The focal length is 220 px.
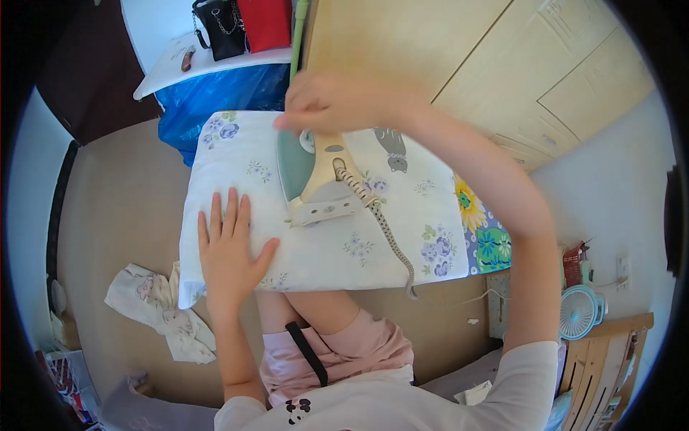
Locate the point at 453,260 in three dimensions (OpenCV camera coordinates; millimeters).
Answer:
(201, 73, 368)

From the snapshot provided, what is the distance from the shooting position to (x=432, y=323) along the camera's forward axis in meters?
0.851

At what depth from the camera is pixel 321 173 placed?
236 millimetres

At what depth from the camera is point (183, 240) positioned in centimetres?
26.8

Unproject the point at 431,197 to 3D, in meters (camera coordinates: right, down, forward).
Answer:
(0.162, -0.044, 0.388)

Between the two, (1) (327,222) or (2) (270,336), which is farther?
(2) (270,336)

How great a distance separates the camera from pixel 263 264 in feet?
0.925

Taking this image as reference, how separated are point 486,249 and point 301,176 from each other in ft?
1.268

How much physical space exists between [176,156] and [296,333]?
3.724 feet

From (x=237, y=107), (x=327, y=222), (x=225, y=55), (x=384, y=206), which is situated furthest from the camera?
(x=237, y=107)

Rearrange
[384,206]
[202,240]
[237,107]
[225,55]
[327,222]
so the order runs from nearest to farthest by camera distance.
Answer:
[202,240] → [327,222] → [384,206] → [225,55] → [237,107]

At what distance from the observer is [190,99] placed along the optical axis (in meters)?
0.457

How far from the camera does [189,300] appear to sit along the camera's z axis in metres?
0.280

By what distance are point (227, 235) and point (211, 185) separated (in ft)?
0.302

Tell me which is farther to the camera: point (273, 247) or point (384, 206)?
point (384, 206)

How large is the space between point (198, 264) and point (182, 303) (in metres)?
0.085

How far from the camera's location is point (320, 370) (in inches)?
15.07

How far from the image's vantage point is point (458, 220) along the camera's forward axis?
1.273 ft

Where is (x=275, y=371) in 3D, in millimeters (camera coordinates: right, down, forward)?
(-155, 340, 397)

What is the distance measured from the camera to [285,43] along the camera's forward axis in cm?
42.9

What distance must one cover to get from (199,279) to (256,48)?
22.75 inches

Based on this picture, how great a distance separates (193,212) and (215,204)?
0.043 meters

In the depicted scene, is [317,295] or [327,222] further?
[317,295]
